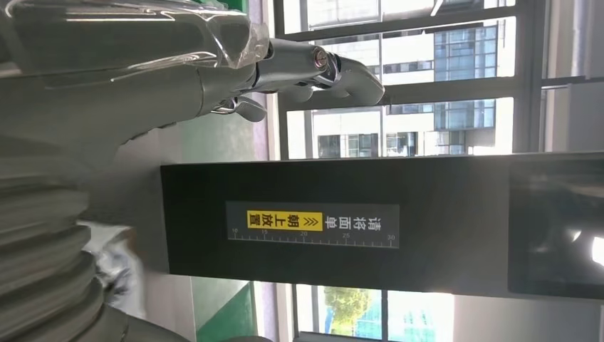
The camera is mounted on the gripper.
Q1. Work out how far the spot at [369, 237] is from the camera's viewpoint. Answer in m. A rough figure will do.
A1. about 0.28 m

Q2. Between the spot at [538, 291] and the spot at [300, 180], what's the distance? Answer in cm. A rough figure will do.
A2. about 22 cm

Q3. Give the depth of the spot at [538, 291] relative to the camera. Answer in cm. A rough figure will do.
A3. about 25 cm

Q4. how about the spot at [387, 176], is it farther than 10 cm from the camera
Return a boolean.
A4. true

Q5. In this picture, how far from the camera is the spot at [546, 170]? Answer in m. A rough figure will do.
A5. about 0.24 m

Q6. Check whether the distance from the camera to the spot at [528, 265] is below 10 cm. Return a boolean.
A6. false

